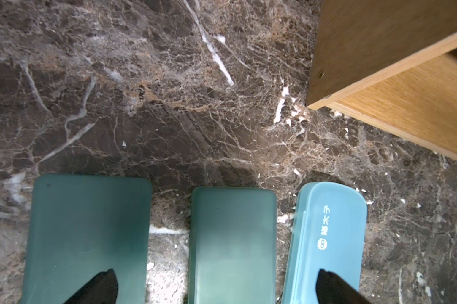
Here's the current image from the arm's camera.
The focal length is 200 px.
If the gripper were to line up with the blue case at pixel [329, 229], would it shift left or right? right
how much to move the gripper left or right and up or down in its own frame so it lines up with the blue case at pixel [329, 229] 4.0 inches right and 1.7 inches down
